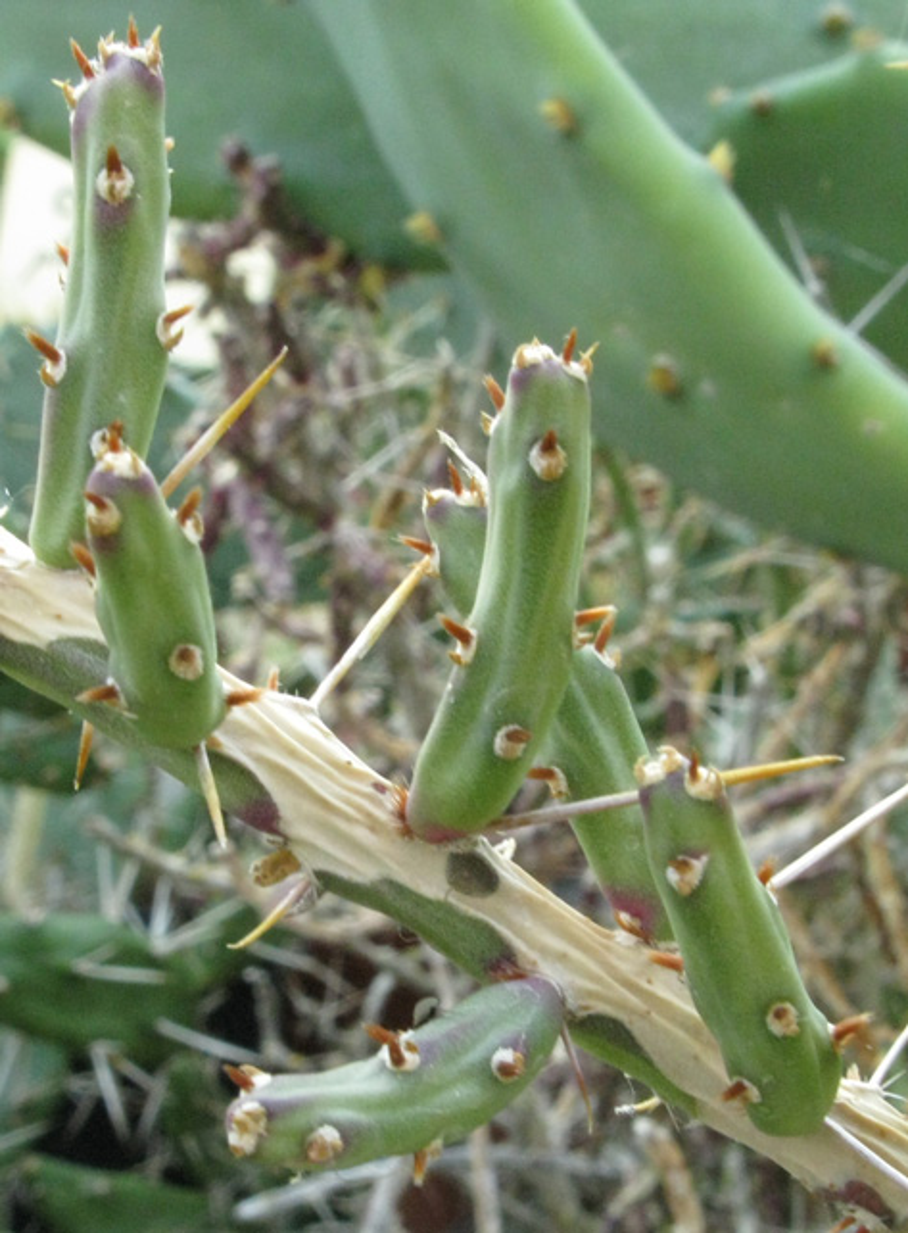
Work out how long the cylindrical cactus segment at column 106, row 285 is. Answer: 1.8 inches.
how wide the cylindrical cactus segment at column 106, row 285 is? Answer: 0.3 inches.
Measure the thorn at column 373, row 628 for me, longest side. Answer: 0.7 inches.
